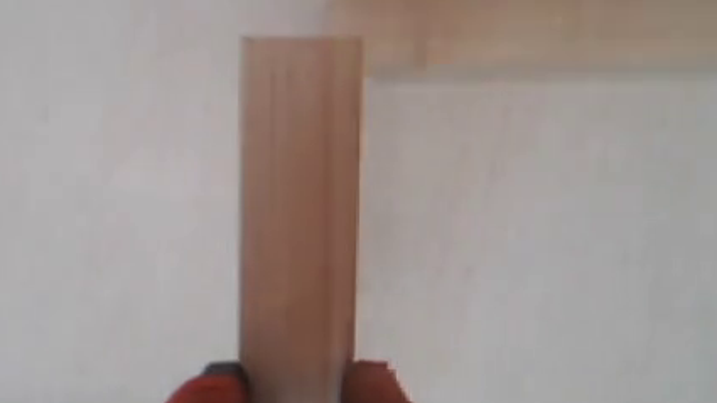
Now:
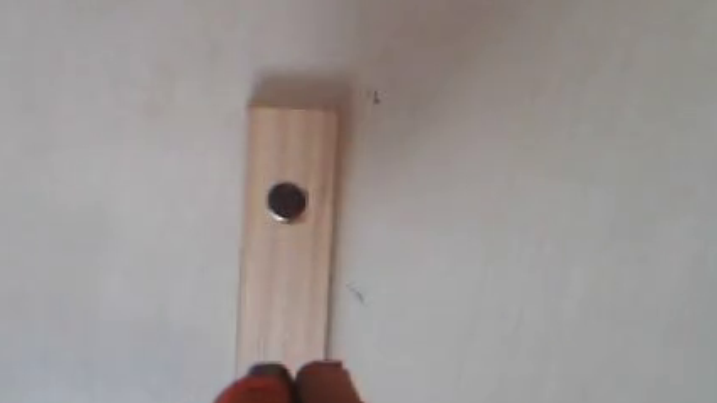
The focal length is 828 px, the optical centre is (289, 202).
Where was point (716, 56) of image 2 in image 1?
out of view
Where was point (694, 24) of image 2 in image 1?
out of view
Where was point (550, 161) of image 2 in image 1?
out of view
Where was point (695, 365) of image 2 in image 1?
out of view
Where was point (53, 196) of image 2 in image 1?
out of view
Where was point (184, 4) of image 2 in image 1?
out of view
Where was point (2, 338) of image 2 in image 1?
out of view
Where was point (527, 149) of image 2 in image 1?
out of view
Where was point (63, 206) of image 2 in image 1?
out of view
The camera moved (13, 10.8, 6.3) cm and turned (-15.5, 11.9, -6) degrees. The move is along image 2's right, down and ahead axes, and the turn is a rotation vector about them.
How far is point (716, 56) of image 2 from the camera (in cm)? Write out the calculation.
In image 1: out of view, so can't triangulate
Depth by eye ≈ 16.1 cm
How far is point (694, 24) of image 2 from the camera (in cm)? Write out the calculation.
In image 1: out of view, so can't triangulate
Depth by eye ≈ 16.0 cm
